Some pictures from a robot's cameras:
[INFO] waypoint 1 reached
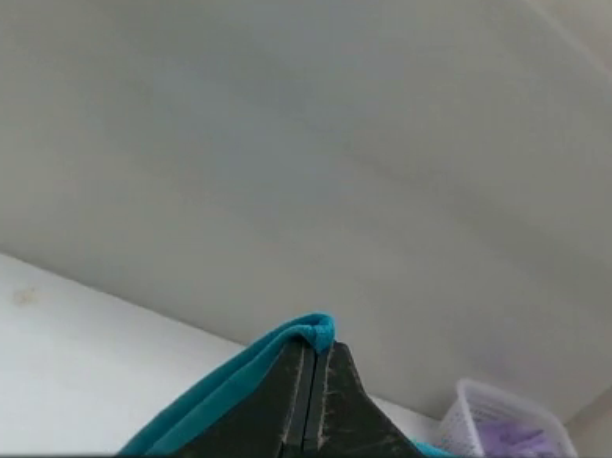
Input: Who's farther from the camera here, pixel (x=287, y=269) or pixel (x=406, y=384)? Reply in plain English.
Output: Pixel (x=406, y=384), I'd say.
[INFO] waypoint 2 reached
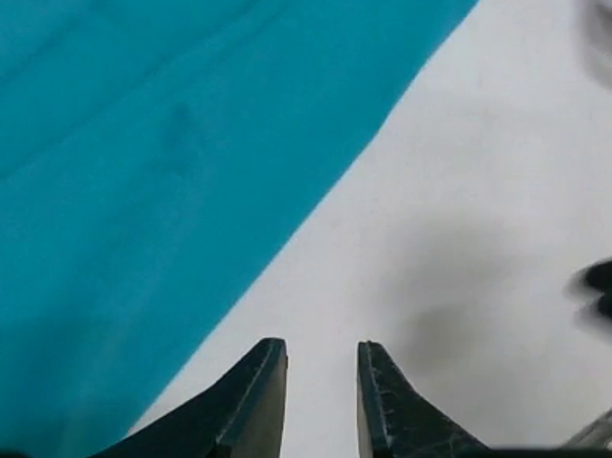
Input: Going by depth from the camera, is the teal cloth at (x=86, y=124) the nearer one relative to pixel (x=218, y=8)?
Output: yes
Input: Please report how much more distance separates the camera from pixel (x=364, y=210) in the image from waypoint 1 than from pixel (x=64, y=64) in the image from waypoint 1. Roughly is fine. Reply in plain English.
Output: Around 12 cm deeper.
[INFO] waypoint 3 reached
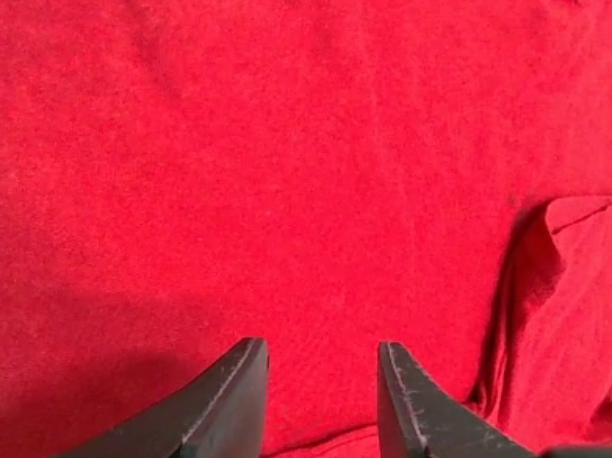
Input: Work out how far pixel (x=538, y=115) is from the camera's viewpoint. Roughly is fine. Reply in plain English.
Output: Roughly 31 cm from the viewpoint.
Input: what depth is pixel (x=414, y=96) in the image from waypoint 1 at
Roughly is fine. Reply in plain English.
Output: The camera is 64 cm from pixel (x=414, y=96) in the image from waypoint 1.
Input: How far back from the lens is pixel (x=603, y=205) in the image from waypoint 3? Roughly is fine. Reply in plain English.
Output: Maybe 38 cm.
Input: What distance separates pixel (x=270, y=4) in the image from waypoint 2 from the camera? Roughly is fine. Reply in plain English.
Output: Approximately 28 cm.
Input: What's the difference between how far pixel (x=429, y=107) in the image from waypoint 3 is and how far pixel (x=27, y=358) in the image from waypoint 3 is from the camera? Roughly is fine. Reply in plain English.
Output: It's 10 cm farther away.
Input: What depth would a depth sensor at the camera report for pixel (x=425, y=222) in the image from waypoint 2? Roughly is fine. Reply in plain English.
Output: The camera is 36 cm from pixel (x=425, y=222) in the image from waypoint 2.
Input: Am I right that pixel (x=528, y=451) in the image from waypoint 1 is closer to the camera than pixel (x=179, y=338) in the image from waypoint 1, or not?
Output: no
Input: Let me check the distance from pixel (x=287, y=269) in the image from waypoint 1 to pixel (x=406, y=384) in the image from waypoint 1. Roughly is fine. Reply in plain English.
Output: Just about 30 cm.
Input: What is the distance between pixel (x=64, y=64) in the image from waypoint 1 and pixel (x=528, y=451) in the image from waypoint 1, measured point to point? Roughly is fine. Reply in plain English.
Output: Just about 83 cm.
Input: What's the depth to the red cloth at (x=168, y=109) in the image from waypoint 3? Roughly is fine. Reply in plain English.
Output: Approximately 17 cm.
